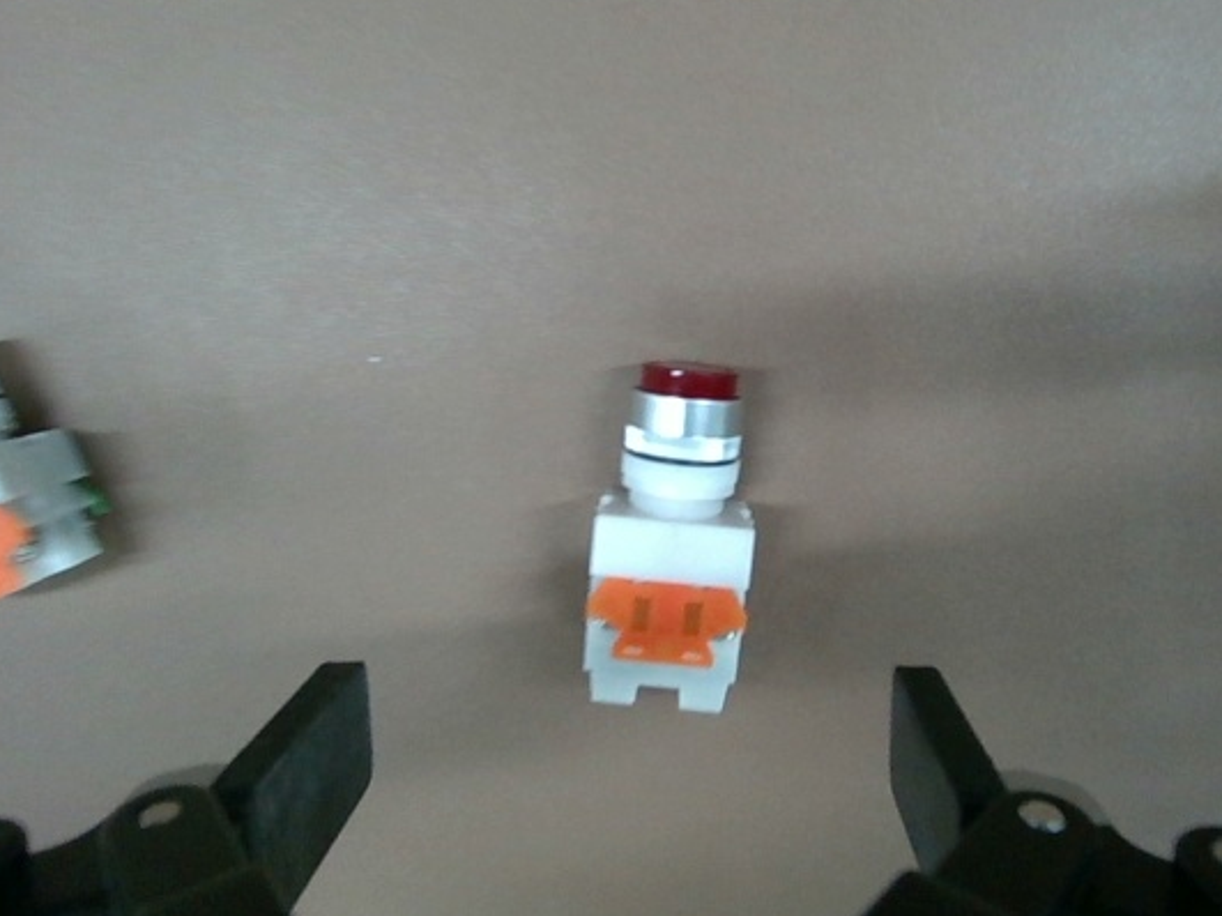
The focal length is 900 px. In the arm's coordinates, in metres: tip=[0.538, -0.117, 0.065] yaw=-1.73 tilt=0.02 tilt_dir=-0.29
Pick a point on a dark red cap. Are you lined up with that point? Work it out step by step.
Dark red cap: at (670, 376)
Going straight down, the gripper lands at: (641, 639)
Error right in the picture ≈ 0.009 m
Error up in the picture ≈ 0.060 m
Picture right, in the arm's axes = (cos(yaw), sin(yaw)) = (cos(-1.73), sin(-1.73)) = (-0.159, -0.987)
Picture up, in the arm's axes = (-sin(yaw), cos(yaw)) = (0.987, -0.159)
Move = error right · picture right + error up · picture up = 0.009 · (-0.159, -0.987) + 0.060 · (0.987, -0.159) = (0.058, -0.018) m
Target = tip + move = (0.538, -0.117) + (0.058, -0.018) = (0.596, -0.135) m
Length of the move = √(0.058² + (-0.018)²) = 0.061 m
Lined up (within 0.02 m)? 0.061 ≥ 0.02, so no
